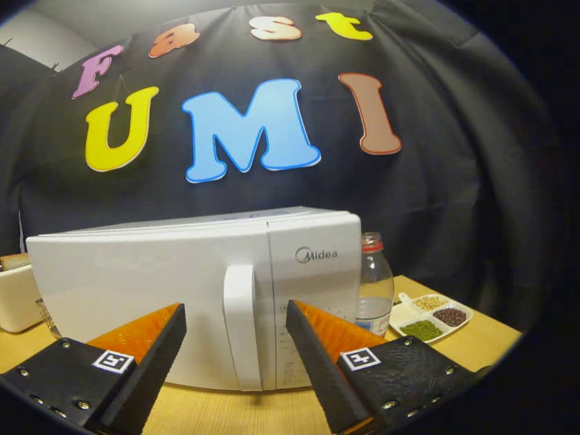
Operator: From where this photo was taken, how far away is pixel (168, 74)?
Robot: I'd estimate 51 cm.
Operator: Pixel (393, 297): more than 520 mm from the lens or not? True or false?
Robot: False.
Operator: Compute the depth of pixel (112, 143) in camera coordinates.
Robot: Somewhere near 49 cm.
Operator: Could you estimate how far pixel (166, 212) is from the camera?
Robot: Maybe 53 cm.
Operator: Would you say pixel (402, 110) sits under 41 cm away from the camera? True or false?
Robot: False.
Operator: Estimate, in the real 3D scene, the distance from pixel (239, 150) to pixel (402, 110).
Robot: Best guess: 52 cm.
